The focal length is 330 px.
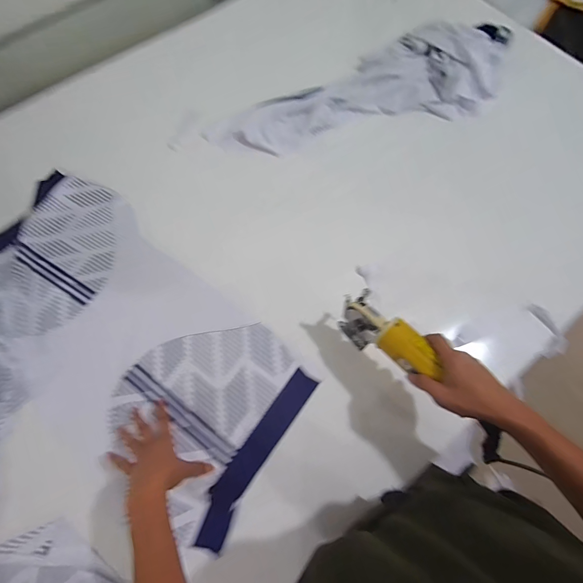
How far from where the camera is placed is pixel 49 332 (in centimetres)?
64.6

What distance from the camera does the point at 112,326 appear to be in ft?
2.189

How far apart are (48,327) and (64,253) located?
164 mm

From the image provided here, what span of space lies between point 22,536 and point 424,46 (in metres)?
1.312

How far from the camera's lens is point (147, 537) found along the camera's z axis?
0.399 meters

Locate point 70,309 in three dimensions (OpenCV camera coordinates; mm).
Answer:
(-444, 35, 668)

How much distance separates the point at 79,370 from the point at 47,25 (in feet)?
4.265

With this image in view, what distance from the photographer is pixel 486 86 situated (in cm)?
84.3

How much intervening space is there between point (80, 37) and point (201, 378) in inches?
56.80

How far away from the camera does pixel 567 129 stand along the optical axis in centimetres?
101.8

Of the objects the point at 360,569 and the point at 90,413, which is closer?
the point at 360,569

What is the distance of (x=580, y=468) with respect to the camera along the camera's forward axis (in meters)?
0.384

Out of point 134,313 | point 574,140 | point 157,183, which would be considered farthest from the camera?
point 574,140

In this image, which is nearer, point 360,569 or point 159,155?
point 360,569

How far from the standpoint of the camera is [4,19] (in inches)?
42.03

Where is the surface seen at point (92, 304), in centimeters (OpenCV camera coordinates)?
(-40.2, 2.7, 66.9)

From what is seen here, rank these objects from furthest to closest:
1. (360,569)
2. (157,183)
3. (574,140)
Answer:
(574,140) > (157,183) > (360,569)

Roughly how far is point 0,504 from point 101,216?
22.09 inches

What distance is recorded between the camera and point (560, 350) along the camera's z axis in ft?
4.904

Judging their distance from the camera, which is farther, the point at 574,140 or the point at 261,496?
the point at 574,140

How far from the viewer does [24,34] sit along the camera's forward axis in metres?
1.132

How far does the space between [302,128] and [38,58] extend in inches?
42.90

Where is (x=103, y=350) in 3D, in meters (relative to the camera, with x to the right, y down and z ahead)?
(-0.368, 0.115, 0.651)
